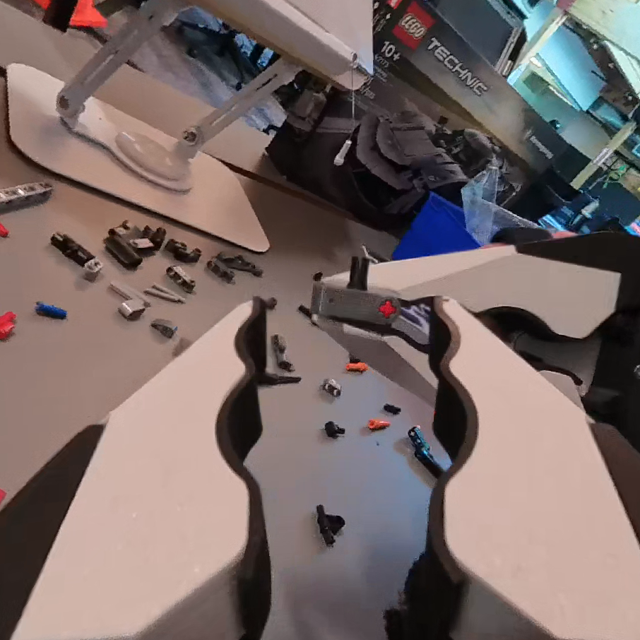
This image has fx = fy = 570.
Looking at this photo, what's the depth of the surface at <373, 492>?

37.3 centimetres

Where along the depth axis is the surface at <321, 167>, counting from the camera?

76.9 centimetres

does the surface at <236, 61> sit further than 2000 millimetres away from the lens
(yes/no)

Yes

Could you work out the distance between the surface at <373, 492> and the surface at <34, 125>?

37.2 centimetres

